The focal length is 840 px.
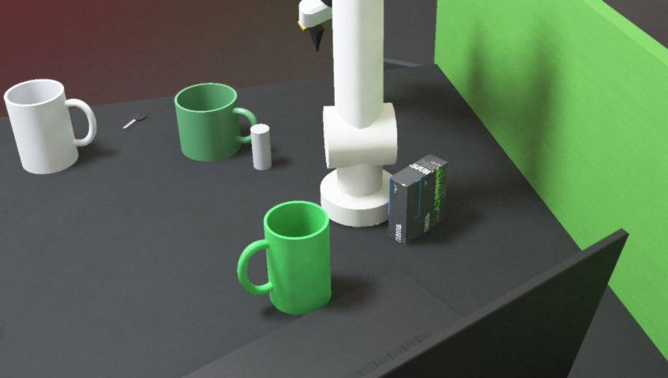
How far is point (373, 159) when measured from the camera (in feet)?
3.366

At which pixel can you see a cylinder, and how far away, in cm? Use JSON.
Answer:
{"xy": [261, 146], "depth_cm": 116.4}

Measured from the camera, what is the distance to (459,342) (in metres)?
0.597

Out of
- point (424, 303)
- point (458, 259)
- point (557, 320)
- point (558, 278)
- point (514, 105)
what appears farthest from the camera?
point (514, 105)

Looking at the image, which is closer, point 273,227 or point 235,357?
point 235,357

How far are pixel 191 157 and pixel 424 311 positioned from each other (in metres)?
0.460

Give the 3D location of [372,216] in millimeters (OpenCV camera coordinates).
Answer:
(48, 35, 1057)

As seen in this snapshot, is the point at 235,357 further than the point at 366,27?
No

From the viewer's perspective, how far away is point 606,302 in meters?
0.941

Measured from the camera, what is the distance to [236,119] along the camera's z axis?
120.6 cm

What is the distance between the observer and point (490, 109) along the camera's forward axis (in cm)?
124.4

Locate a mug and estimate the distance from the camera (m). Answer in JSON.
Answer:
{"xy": [293, 257], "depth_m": 0.891}

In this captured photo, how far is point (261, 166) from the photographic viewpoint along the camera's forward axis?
1182 mm

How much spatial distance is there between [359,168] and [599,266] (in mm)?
414

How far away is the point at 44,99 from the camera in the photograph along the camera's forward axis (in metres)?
1.207

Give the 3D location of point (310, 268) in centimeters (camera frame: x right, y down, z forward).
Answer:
(-2.5, 8.6, 90.3)

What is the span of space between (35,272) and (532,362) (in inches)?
23.75

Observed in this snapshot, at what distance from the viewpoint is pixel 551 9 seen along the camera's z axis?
1.005 metres

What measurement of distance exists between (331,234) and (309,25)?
0.326 metres
